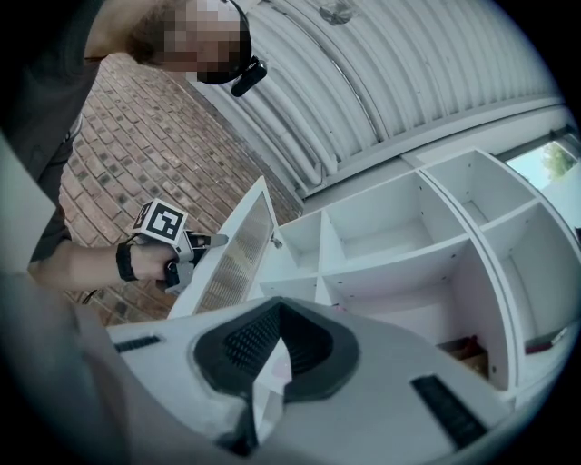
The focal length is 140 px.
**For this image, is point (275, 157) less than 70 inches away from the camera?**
Yes

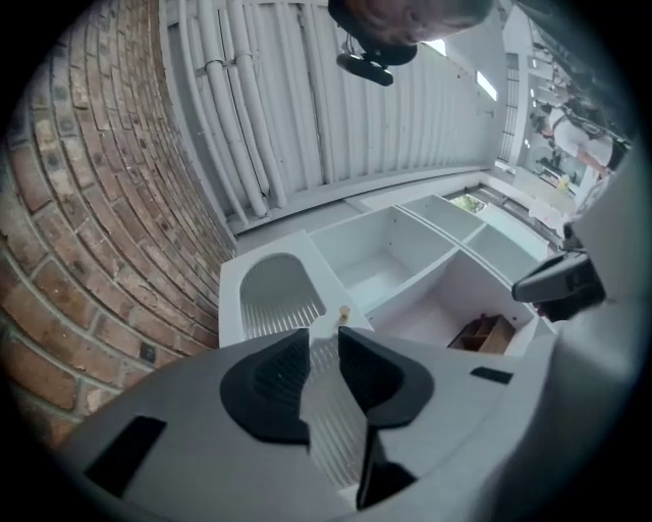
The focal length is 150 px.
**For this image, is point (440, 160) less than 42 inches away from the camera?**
No

